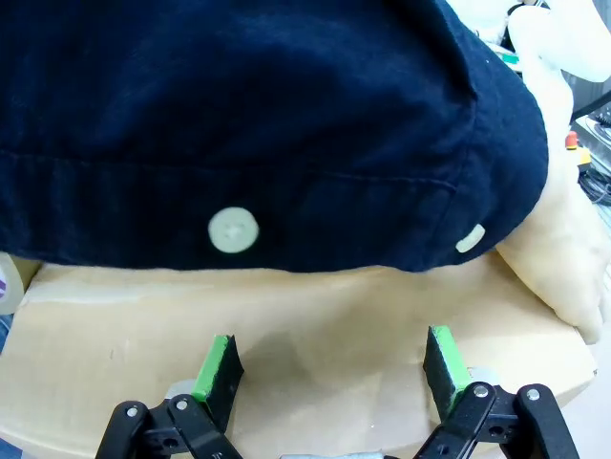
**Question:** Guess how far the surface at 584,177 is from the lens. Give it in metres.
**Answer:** 0.670 metres

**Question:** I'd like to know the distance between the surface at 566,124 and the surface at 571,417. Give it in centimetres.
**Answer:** 57.8 centimetres

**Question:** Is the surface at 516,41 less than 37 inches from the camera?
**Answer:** yes

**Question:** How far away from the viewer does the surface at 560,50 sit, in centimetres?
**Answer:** 42.3 centimetres

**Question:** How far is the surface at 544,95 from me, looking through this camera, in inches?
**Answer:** 20.0 inches

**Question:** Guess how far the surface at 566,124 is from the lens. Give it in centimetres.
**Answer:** 52.4 centimetres

